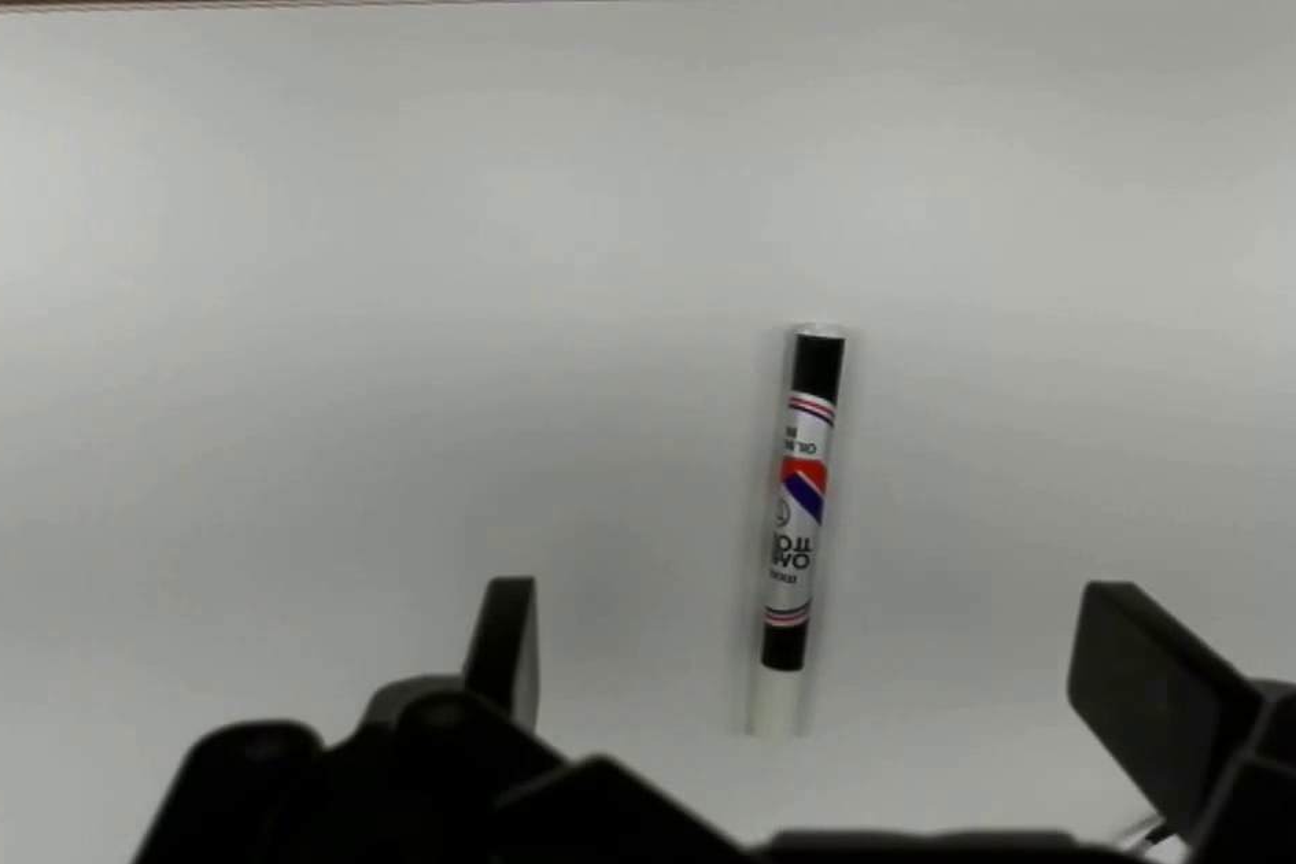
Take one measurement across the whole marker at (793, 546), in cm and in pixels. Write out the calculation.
Actual span ≈ 14.5 cm
Edges: (771, 737), (819, 331)
Span in the image = √((819 − 771)² + (737 − 331)²) = 409 px
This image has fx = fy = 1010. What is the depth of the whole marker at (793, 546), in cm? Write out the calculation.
Depth = focal length × actual span ÷ span in the image = 1010 × 14.5 ÷ 409 = 35.8 cm
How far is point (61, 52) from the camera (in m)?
0.319
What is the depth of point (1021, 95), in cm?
32.5
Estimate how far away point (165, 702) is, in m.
0.363
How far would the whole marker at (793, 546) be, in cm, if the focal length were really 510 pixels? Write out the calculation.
Depth = focal length × actual span ÷ span in the image = 510 × 14.5 ÷ 409 = 18.1 cm
